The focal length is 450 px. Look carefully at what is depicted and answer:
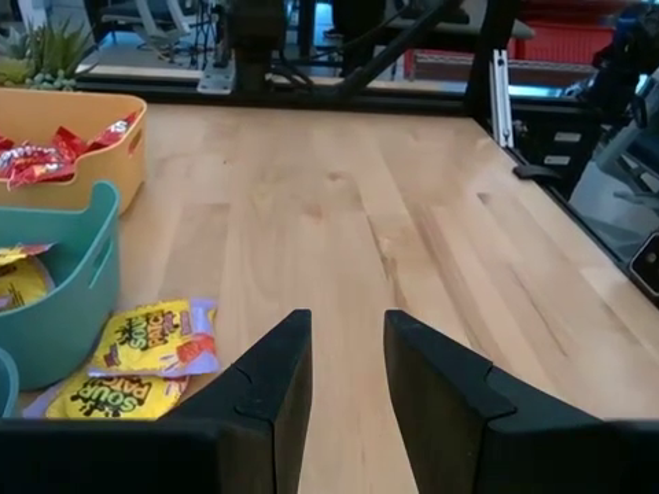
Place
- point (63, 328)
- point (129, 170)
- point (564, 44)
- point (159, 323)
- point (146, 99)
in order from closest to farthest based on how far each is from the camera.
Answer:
point (63, 328) → point (159, 323) → point (129, 170) → point (146, 99) → point (564, 44)

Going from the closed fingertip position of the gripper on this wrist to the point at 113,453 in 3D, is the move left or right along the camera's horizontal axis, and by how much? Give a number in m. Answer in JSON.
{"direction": "left", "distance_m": 0.023}

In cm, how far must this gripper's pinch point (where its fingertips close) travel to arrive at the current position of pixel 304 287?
25.9

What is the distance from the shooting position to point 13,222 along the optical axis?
329 mm

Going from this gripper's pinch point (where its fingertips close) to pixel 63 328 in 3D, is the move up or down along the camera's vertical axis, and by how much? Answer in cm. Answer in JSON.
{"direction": "down", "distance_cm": 2.6}

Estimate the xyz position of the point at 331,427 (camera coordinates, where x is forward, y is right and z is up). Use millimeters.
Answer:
(268, 1, -109)

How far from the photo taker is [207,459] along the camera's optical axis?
0.112ft

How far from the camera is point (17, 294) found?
301mm

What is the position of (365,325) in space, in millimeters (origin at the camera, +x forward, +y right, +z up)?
(339, 27, -60)

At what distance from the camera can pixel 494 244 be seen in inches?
17.60

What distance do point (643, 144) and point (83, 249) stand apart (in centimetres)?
185.9

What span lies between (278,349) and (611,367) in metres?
0.339

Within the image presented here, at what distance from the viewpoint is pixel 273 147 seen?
58.1cm

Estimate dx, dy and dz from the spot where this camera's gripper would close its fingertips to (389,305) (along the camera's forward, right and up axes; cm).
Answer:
(25.1, 4.1, -2.7)

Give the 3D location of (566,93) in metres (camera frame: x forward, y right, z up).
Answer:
(0.835, 0.437, 0.283)

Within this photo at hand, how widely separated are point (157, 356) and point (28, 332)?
0.253 feet

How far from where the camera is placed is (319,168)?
0.546 m

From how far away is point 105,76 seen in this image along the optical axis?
0.692m

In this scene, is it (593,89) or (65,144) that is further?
(593,89)

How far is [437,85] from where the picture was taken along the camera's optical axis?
786 millimetres

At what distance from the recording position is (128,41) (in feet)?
11.260

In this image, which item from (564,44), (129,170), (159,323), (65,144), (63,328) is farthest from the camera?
(564,44)

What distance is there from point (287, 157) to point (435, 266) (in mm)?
252

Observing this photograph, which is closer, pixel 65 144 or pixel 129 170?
pixel 129 170

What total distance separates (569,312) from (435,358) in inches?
13.78

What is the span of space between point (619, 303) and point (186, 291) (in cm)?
36.8

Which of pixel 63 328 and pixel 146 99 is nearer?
pixel 63 328
